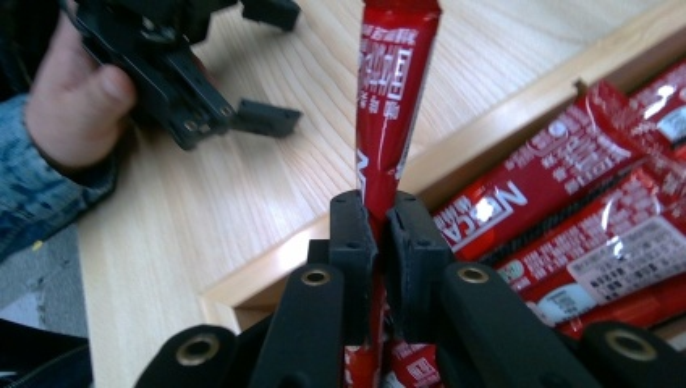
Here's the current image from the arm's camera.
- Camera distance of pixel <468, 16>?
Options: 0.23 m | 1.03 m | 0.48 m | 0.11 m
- 0.23 m
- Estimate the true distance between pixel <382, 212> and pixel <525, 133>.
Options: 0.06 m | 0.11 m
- 0.06 m
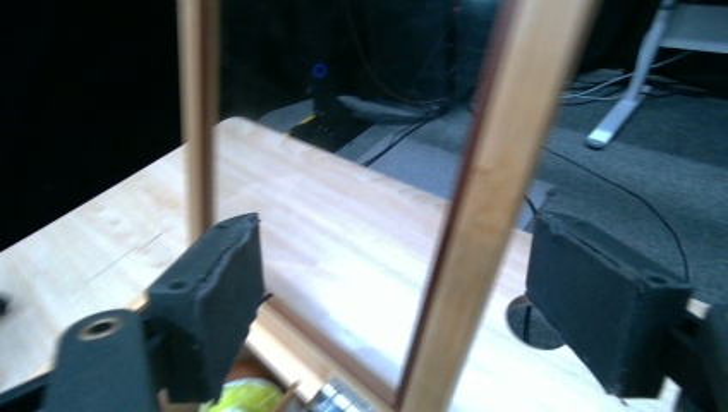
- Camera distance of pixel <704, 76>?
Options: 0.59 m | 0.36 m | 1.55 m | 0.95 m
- 1.55 m
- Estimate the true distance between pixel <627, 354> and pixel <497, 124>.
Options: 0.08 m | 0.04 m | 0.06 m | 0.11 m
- 0.08 m
